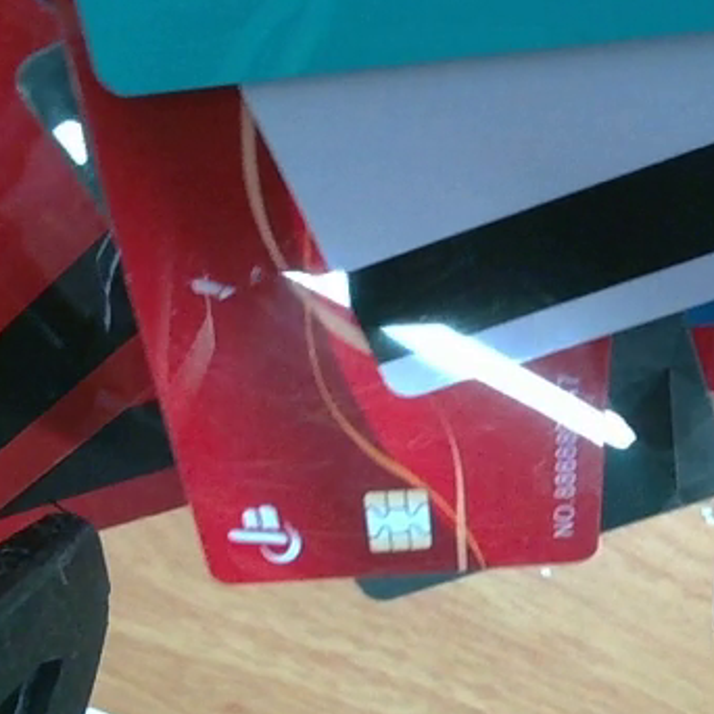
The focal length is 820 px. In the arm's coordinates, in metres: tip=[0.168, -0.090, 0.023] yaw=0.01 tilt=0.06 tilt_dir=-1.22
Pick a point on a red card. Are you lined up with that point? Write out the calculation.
Red card: at (320, 474)
Where the gripper would land: (409, 482)
Offset right in the image ≈ -0.012 m
Offset up in the image ≈ 0.001 m
Image right, in the arm's axes = (cos(yaw), sin(yaw)) = (cos(0.01), sin(0.01)) = (1.000, 0.010)
Image up, in the arm's axes = (-sin(yaw), cos(yaw)) = (-0.010, 1.000)
Move = offset right × image right + offset up × image up = -0.012 × (1.000, 0.010) + 0.001 × (-0.010, 1.000) = (-0.012, 0.001) m
Target = tip + move = (0.168, -0.090) + (-0.012, 0.001) = (0.156, -0.089) m
Length of the move = √((-0.012)² + 0.001²) = 0.012 m
Lined up (within 0.02 m)? 0.012 < 0.02, so yes
